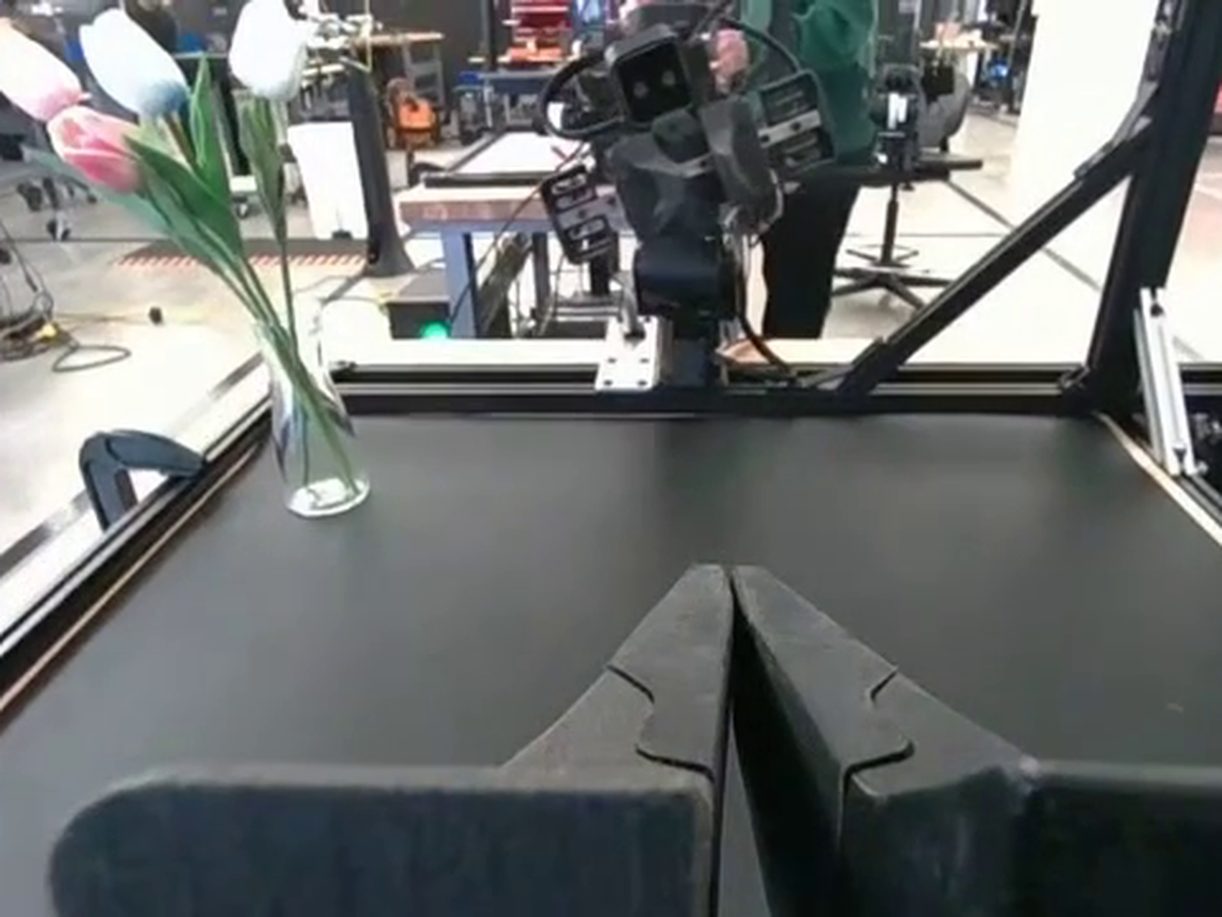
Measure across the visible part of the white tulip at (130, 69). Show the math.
True span ≈ 3.2 cm
Edge pixels: (108, 92), (156, 44)
Apparent span = √((156 - 108)² + (92 - 44)²) = 68 px
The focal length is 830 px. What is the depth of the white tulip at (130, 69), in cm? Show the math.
Distance = focal length · true span / apparent span = 830 · 3.2 / 68 = 39.1 cm
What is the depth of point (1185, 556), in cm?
51.8
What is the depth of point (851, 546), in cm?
53.3
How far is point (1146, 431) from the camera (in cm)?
66.0
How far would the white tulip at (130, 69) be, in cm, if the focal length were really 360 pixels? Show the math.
Distance = focal length · true span / apparent span = 360 · 3.2 / 68 = 16.9 cm
